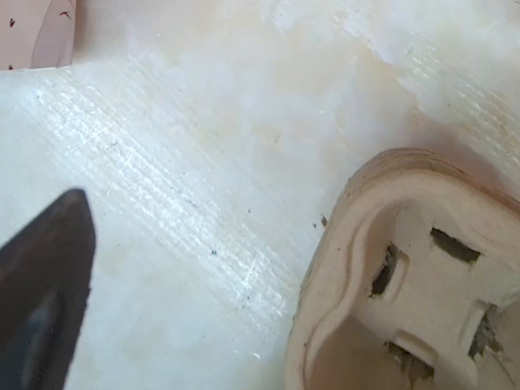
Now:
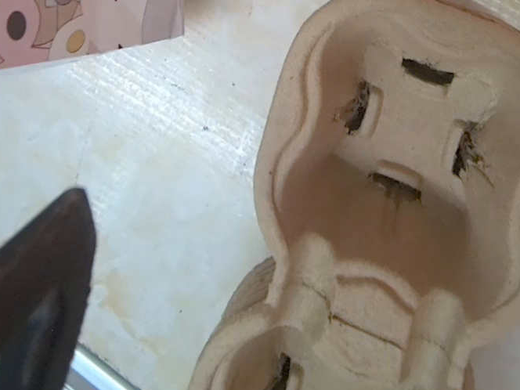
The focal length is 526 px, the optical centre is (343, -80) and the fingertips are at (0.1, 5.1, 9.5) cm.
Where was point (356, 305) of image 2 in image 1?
out of view
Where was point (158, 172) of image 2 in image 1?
[157, 292]
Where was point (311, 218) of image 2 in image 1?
out of view
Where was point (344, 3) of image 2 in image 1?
[398, 181]
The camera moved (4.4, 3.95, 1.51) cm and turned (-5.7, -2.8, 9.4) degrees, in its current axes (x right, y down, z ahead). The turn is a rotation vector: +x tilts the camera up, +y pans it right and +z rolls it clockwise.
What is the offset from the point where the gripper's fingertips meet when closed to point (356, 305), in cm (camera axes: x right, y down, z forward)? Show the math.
Match in image 1: out of view, so can't triangulate
Depth ≈ 17.9 cm
Right of the camera ≈ 0.4 cm
Down from the camera ≈ 12.2 cm
Offset = (right, down, depth) - fingertips = (0.4, 12.2, 17.9) - (0.1, 5.1, 9.5) = (0.3, 7.1, 8.4) cm
Between the fingers? no
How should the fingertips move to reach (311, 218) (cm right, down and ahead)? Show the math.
Match in image 1: out of view, so can't triangulate
Depth ≈ 19.6 cm
Right of the camera ≈ -1.2 cm
Down from the camera ≈ 10.4 cm
Offset = (right, down, depth) - fingertips = (-1.2, 10.4, 19.6) - (0.1, 5.1, 9.5) = (-1.3, 5.3, 10.1) cm
Between the fingers? no
